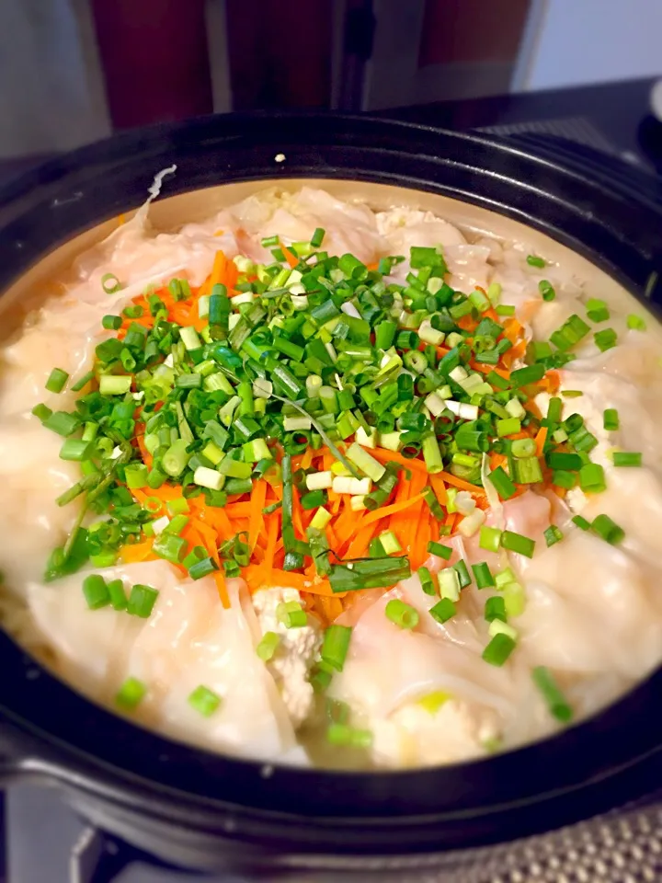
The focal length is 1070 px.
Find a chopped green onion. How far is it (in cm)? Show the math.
Location: (552, 694)
Edge pixels: (536, 667), (567, 722)
Apparent span = sqrt((567 - 536)^2 + (722 - 667)^2) = 63 px
Physical span ≈ 2.0 cm
Depth = focal length * physical span / apparent span = 1070 * 2.0 / 63 = 34.0 cm
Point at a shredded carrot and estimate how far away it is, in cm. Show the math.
Location: (256, 511)
Edge pixels: (251, 550), (260, 479)
Apparent span = sqrt((260 - 251)^2 + (550 - 479)^2) = 72 px
Physical span ≈ 2.4 cm
Depth = focal length * physical span / apparent span = 1070 * 2.4 / 72 = 35.7 cm
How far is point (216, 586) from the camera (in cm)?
36.0
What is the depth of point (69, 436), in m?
0.390
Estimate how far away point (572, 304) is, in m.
0.457
